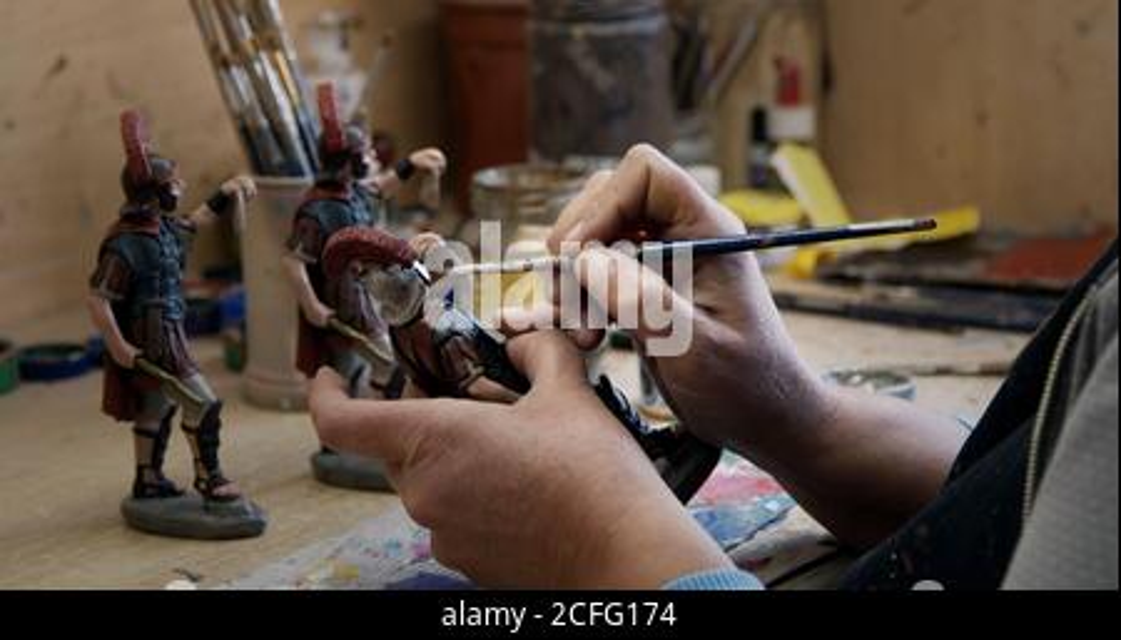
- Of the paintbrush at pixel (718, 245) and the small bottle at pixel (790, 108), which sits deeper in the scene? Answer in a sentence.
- Of the paintbrush at pixel (718, 245) and the small bottle at pixel (790, 108), the more remote from the camera is the small bottle.
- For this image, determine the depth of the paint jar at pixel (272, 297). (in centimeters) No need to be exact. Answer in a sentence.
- The camera is separated from the paint jar at pixel (272, 297) by 114 centimeters.
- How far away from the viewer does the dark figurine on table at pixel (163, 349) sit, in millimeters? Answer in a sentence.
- The distance from the camera to the dark figurine on table at pixel (163, 349) is 966 millimeters.
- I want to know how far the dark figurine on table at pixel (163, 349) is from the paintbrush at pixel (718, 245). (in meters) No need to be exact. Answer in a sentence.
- The dark figurine on table at pixel (163, 349) and the paintbrush at pixel (718, 245) sit about 0.23 meters from each other.
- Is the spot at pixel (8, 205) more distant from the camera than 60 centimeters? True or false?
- true
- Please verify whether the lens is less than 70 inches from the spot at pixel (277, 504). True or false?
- true
